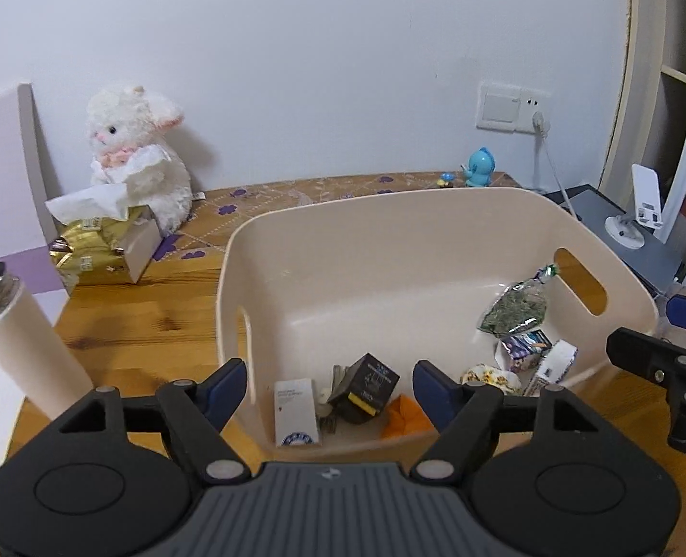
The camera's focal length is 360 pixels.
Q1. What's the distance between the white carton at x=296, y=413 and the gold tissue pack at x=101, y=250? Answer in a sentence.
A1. My estimate is 32.7 cm.

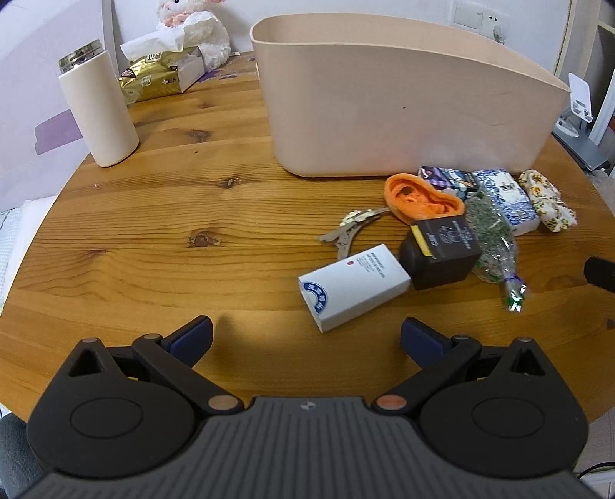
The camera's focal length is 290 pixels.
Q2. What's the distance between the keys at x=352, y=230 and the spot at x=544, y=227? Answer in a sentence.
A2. My estimate is 19.7 cm.

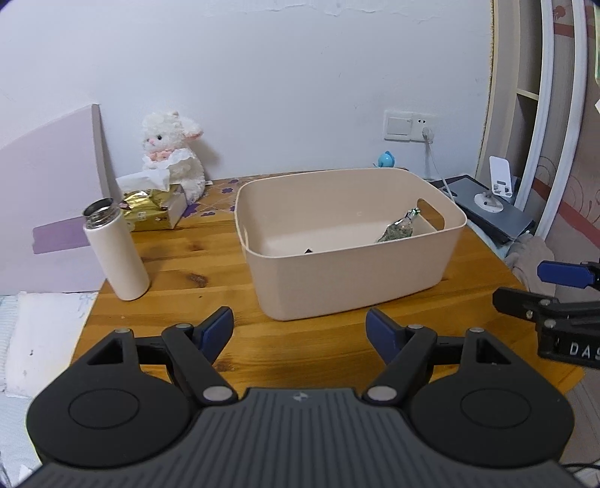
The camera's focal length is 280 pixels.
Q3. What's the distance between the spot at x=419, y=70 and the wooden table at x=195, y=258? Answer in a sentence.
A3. My estimate is 75.9 cm.

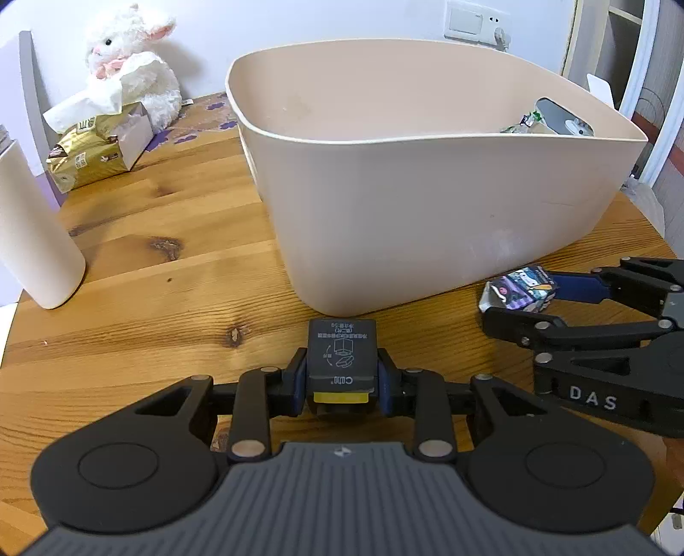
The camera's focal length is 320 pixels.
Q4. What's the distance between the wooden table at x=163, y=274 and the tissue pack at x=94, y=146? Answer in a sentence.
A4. My estimate is 24.8 cm.

